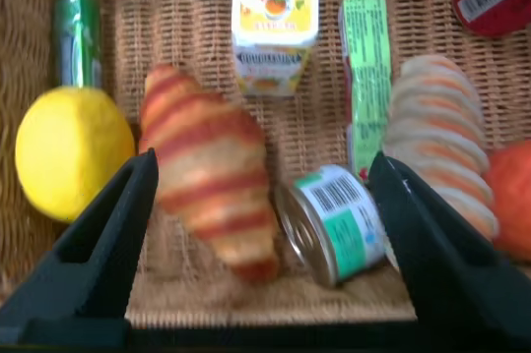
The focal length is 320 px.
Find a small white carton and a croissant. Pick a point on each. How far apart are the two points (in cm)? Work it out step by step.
Small white carton: at (277, 38), depth ≈ 14.9 cm
Croissant: at (212, 167), depth ≈ 18.3 cm
Difference in the image plane ≈ 6.8 cm
Depth difference = 18.3 - 14.9 = 3.4 cm
Distance = √(difference in the image plane² + depth difference²) = √(6.8² + 3.4²) = 7.6 cm
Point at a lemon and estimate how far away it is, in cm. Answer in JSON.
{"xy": [72, 147], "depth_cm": 17.0}
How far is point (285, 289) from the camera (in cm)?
19.1
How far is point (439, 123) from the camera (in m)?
0.172
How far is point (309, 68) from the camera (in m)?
0.241
